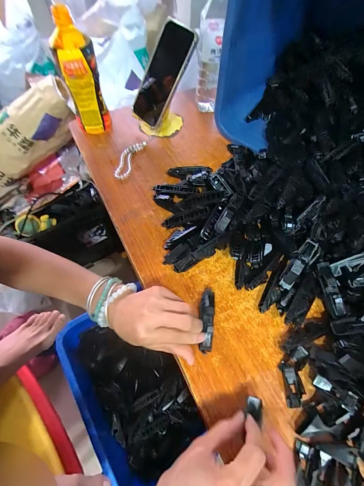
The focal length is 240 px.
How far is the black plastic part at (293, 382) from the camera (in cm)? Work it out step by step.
Endpoints: (284, 362), (293, 408)
True span: about 5.6 cm
Span in the image = sqrt((293 - 284)^2 + (408 - 362)^2) = 47 px
Depth = focal length * true span / span in the image = 240 * 5.6 / 47 = 28.6 cm
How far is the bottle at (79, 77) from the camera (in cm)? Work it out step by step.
Endpoints: (55, 3), (102, 133)
True span: about 26.2 cm
Span in the image = sqrt((102 - 55)^2 + (133 - 3)^2) = 138 px
Depth = focal length * true span / span in the image = 240 * 26.2 / 138 = 45.6 cm
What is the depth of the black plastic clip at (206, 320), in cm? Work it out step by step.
Endpoints: (207, 288), (206, 353)
True span: about 8.4 cm
Span in the image = sqrt((207 - 206)^2 + (353 - 288)^2) = 65 px
Depth = focal length * true span / span in the image = 240 * 8.4 / 65 = 31.0 cm
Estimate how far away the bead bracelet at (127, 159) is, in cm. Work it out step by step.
Endpoints: (143, 141), (120, 180)
True span: about 8.9 cm
Span in the image = sqrt((143 - 120)^2 + (180 - 141)^2) = 45 px
Depth = focal length * true span / span in the image = 240 * 8.9 / 45 = 47.5 cm
